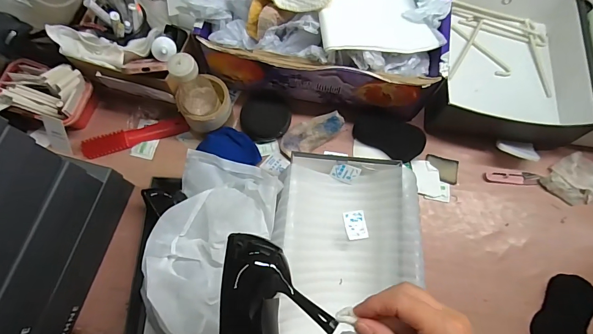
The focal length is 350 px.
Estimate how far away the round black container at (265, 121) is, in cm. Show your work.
Endpoints: (239, 118), (291, 118)
Physical size ≈ 9.7 cm
Size in pixels = 291 − 239 = 52 px
Depth = focal length × physical size ÷ size in pixels = 350 × 9.7 ÷ 52 = 65.3 cm
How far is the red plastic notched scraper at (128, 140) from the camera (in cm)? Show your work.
Endpoints: (81, 151), (186, 121)
Physical size ≈ 20.4 cm
Size in pixels = √((186 − 81)² + (151 − 121)²) = 109 px
Depth = focal length × physical size ÷ size in pixels = 350 × 20.4 ÷ 109 = 65.5 cm
